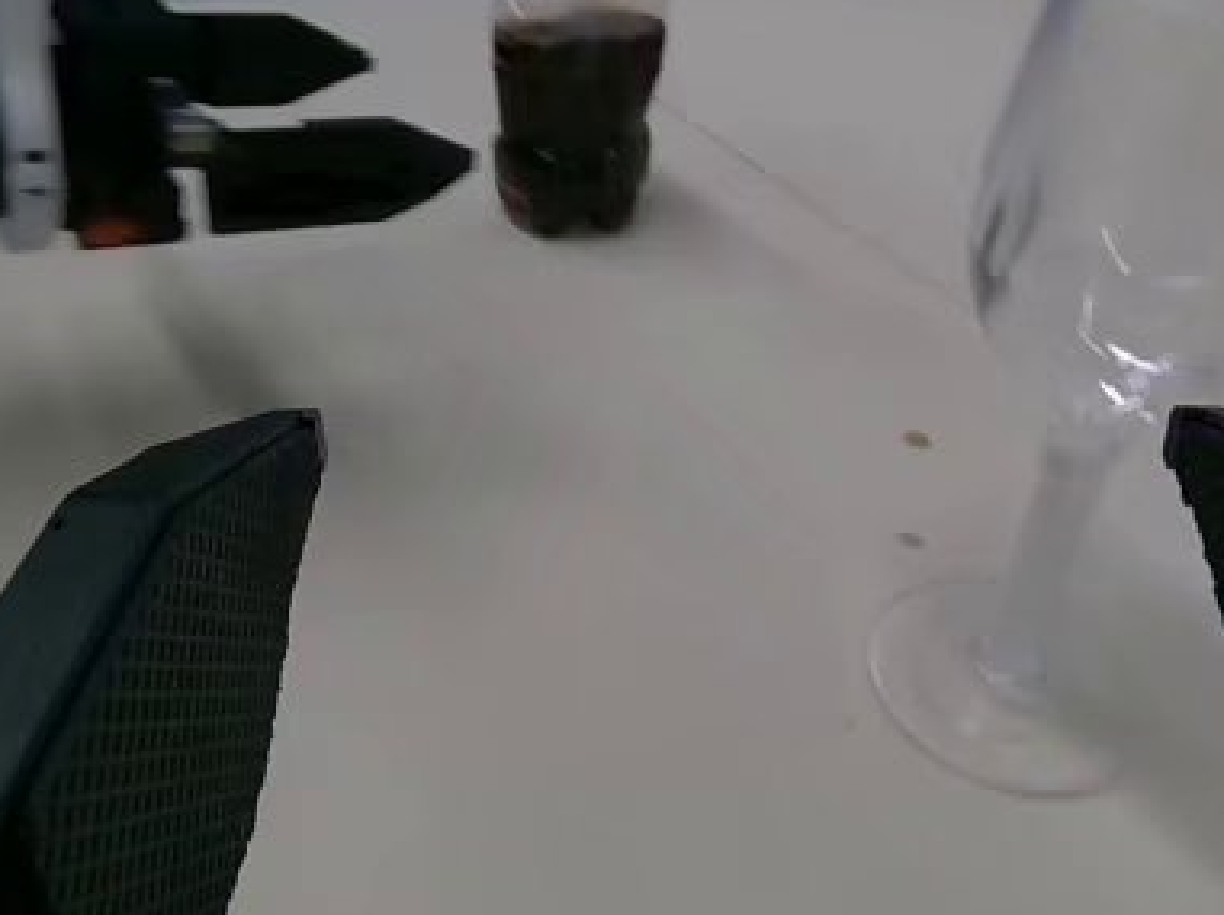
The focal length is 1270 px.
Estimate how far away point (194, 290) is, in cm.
44.2
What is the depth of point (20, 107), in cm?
29.9
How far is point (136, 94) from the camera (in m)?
0.317
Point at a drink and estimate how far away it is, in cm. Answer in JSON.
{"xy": [576, 72], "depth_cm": 45.2}
